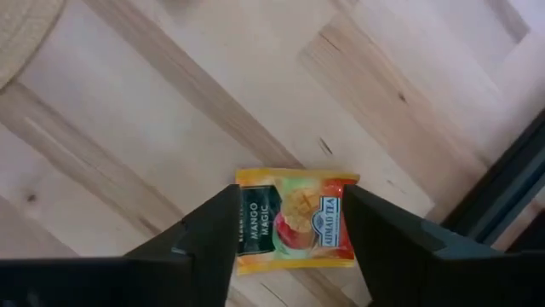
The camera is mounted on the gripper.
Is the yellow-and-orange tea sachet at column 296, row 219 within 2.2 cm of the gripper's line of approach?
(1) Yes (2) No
(2)
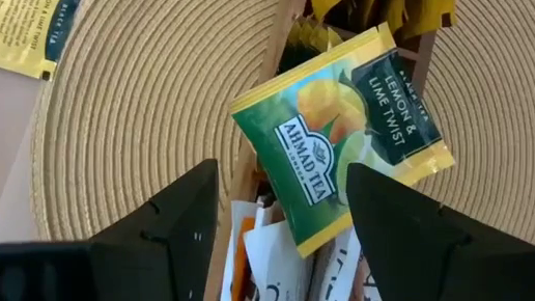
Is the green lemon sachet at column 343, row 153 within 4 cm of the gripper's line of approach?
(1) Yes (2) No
(1)
